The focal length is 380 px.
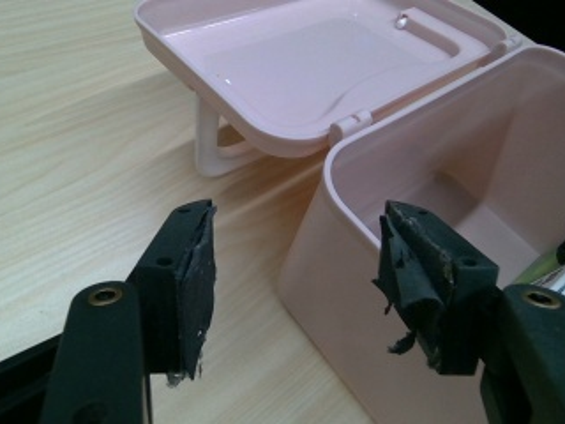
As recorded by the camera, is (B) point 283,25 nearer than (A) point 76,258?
No

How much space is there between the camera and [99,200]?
0.877 ft

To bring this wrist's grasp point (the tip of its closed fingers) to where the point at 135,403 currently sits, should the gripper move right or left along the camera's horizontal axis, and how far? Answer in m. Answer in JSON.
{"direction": "left", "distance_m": 0.024}

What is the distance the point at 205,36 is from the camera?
0.834ft

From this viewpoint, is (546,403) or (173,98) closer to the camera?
(546,403)

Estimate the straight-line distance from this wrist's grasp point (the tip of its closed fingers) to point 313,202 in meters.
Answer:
0.064

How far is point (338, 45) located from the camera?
27.6cm

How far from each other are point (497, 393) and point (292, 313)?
184 millimetres

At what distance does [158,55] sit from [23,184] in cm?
13.5

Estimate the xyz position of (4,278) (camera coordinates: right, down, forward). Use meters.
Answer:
(-0.171, 0.041, 0.226)

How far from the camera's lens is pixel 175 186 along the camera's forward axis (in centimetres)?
28.8

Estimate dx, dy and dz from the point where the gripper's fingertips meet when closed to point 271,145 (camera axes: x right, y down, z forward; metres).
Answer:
(-0.011, -0.039, 0.077)

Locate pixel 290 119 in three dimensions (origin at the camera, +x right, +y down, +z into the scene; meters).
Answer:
(0.004, -0.052, 0.214)

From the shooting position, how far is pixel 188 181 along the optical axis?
0.960 feet

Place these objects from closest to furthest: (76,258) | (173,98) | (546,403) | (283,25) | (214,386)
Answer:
(546,403) → (214,386) → (76,258) → (283,25) → (173,98)

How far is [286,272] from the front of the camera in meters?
0.228

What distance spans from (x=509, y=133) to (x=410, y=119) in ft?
0.464

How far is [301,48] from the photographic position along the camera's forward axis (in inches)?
10.44

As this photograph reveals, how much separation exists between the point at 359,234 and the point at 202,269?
0.082 metres

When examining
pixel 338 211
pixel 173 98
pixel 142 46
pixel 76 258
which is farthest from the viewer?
pixel 142 46

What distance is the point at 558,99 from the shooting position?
262 mm

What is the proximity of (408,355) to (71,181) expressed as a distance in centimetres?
24.8

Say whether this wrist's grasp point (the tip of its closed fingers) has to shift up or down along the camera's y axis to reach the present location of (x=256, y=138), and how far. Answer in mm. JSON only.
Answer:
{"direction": "up", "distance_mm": 43}

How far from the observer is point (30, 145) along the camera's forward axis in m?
0.279

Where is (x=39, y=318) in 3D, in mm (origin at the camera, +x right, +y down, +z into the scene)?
(-144, 63, 218)

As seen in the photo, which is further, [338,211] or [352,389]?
[352,389]

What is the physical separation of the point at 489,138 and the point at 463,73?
0.074 metres
